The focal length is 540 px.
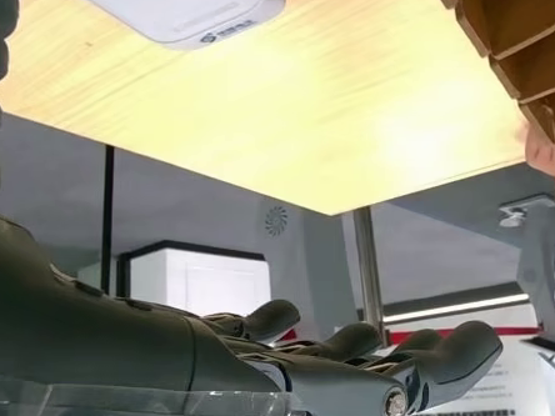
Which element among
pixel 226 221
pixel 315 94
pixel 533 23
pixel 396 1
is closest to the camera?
pixel 533 23

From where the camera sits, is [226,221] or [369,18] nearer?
[369,18]

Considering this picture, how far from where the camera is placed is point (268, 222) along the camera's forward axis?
1688 mm

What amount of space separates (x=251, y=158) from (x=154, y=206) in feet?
9.069

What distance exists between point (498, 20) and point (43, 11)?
26.9 cm

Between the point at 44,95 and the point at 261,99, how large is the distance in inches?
6.30

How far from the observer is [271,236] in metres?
1.665

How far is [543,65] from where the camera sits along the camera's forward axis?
0.203 m

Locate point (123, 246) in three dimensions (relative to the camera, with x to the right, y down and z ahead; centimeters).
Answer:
(-101.9, 26.1, 383.4)

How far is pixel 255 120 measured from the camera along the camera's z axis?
1.587ft

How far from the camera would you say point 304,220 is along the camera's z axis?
1.590 metres

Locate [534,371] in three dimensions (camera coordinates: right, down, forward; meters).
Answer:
(3.007, 1.929, 5.913)

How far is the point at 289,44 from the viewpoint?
1.237 ft

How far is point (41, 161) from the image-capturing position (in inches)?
103.08

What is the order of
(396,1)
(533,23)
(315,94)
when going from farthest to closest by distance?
(315,94) → (396,1) → (533,23)

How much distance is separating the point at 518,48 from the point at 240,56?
0.234m

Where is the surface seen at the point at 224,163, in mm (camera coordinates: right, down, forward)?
(-52, -46, 569)

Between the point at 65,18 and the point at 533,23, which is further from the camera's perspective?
the point at 65,18

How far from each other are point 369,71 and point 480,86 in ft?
0.342

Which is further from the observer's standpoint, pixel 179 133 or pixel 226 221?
pixel 226 221

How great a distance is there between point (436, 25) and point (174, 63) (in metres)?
0.185

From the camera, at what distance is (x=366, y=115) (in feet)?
1.575

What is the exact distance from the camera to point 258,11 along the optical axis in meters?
0.297
